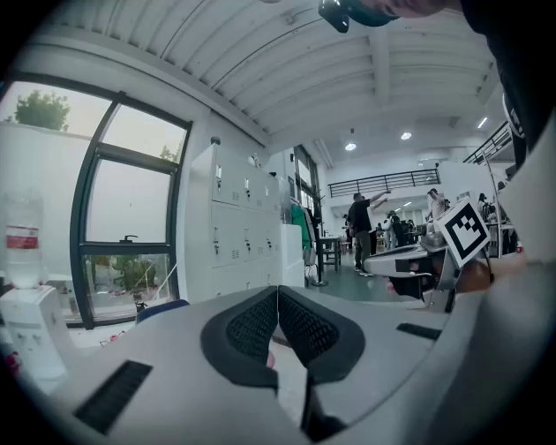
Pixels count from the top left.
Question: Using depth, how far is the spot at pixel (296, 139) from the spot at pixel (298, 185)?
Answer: I get 219 cm.

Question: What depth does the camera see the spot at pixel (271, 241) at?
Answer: The camera is 142 cm from the spot at pixel (271, 241).

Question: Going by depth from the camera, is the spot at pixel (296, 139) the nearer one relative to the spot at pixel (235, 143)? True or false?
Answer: False.

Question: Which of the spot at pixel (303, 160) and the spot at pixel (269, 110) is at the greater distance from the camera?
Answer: I think the spot at pixel (303, 160).

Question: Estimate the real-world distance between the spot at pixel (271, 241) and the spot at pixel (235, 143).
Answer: That's roughly 150 cm.

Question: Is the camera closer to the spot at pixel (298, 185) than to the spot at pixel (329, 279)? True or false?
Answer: False.

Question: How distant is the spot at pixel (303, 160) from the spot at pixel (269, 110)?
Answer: Around 349 cm, point to point.

